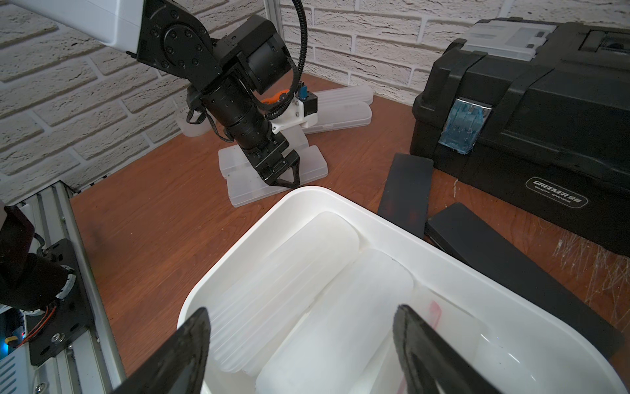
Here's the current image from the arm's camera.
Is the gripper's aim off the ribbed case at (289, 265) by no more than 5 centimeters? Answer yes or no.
no
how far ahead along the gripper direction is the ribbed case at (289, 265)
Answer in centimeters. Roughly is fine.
17 centimeters
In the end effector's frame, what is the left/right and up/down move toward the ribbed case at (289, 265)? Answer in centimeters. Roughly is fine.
left 2 centimeters, then down 13 centimeters
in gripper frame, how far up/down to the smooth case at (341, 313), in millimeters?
down 160 millimeters
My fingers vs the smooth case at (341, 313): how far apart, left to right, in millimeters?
right 45 millimeters
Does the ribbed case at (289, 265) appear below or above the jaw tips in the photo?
above
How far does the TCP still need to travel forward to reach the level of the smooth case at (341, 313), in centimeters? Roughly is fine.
12 centimeters
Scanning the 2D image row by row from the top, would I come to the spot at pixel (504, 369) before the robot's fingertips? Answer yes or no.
no
